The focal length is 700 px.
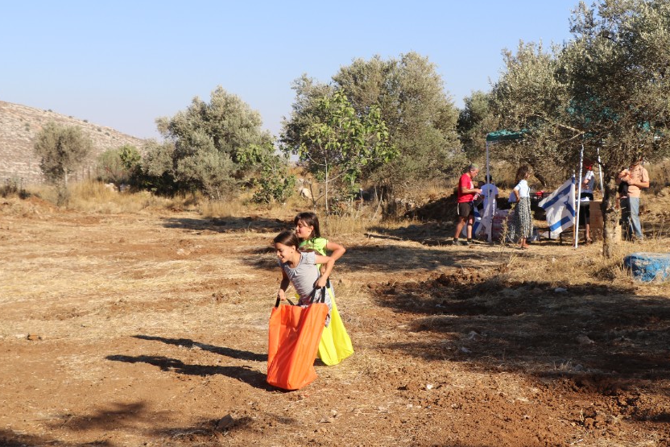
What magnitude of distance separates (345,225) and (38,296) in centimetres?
845

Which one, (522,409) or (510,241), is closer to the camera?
(522,409)

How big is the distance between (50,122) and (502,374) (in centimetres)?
2683

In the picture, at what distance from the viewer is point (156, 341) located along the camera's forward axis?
7512 millimetres

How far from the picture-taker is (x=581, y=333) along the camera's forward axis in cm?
701

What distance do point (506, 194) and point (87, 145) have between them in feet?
56.1

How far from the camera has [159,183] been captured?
28.4 metres

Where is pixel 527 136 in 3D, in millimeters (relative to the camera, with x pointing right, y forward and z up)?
(3055, 11151, 1378)

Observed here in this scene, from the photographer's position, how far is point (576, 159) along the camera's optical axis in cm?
1147

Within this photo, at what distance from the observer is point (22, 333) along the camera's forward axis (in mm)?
8094

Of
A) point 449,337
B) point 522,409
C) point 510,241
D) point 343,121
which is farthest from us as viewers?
point 343,121

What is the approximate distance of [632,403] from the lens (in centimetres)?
501

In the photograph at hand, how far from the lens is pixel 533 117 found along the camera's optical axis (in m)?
12.8

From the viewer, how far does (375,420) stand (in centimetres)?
488

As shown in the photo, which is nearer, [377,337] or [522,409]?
[522,409]

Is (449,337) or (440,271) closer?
(449,337)

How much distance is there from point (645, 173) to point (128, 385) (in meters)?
10.3

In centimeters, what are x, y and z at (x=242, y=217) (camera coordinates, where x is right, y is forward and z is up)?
(-301, 2283, 21)

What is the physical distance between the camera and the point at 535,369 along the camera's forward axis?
5866 millimetres

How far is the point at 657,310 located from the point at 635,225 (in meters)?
5.63

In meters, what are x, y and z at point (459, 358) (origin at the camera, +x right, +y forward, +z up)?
(1.13, 6.37, -1.23)

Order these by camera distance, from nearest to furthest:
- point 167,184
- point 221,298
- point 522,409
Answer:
1. point 522,409
2. point 221,298
3. point 167,184

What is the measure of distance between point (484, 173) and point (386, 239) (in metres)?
11.4
